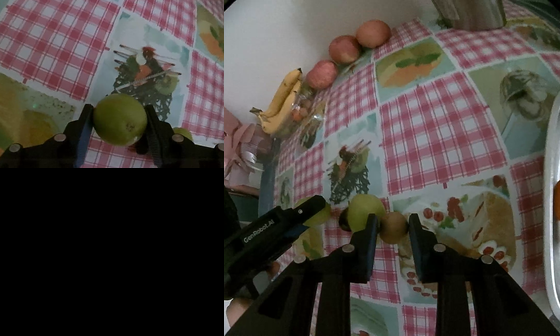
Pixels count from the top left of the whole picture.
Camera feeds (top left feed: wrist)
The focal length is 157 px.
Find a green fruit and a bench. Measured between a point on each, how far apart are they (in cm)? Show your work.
Green fruit: pixel (119, 119), depth ≈ 9.5 cm
Bench: pixel (53, 30), depth ≈ 15.2 cm
Difference across the image ≈ 10.0 cm
Depth difference = 15.2 - 9.5 = 5.7 cm
Straight-line distance = sqrt(difference across the image^2 + depth difference^2) = sqrt(10.0^2 + 5.7^2) = 11.5 cm
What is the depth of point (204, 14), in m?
0.260
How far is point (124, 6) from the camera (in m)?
0.192
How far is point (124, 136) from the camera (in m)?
0.094
